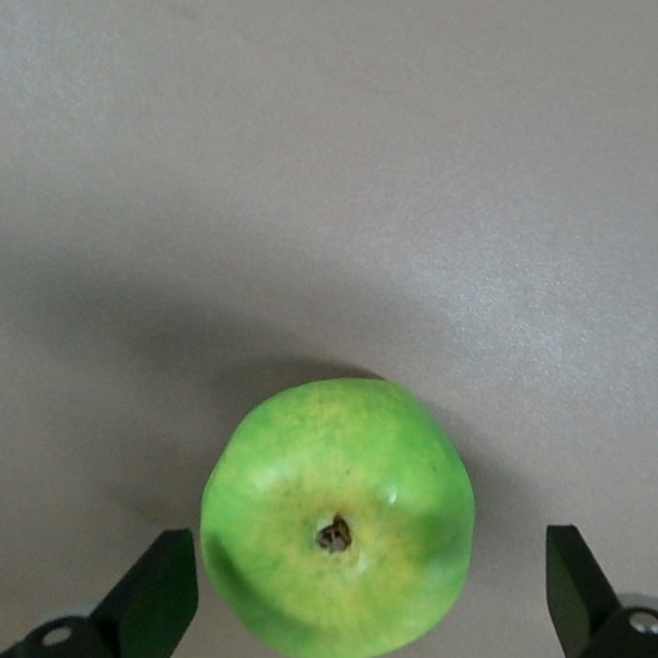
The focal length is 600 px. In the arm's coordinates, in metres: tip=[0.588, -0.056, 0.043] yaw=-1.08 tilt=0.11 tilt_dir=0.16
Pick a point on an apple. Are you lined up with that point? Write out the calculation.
Apple: at (338, 523)
Where the gripper would land: (371, 538)
Offset right in the image ≈ -0.007 m
Offset up in the image ≈ 0.012 m
Image right, in the arm's axes = (cos(yaw), sin(yaw)) = (cos(-1.08), sin(-1.08)) = (0.471, -0.882)
Image up, in the arm's axes = (-sin(yaw), cos(yaw)) = (0.882, 0.471)
Move = offset right × image right + offset up × image up = -0.007 × (0.471, -0.882) + 0.012 × (0.882, 0.471) = (0.007, 0.012) m
New position = tip + move = (0.588, -0.056) + (0.007, 0.012) = (0.595, -0.044) m
Length of the move = √(0.007² + 0.012²) = 0.014 m
Lined up (within 0.02 m)? 0.014 < 0.02, so yes
